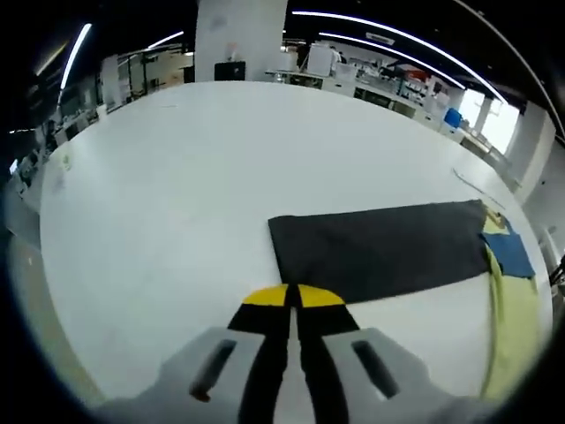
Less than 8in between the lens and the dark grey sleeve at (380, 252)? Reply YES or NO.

YES.

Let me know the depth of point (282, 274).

From the viewpoint of this photo, point (282, 274) is 5.6in away.

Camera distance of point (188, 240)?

Point (188, 240) has a depth from the camera of 6.0in.

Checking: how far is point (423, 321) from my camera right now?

The scene depth at point (423, 321) is 4.4in.

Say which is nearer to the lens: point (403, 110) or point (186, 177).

Looking at point (403, 110) and point (186, 177), what sits nearer the lens is point (186, 177).

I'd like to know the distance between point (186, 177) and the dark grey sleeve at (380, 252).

Going straight from point (186, 177) to the dark grey sleeve at (380, 252) covers 9.7in.

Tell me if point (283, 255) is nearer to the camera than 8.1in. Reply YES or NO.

YES.

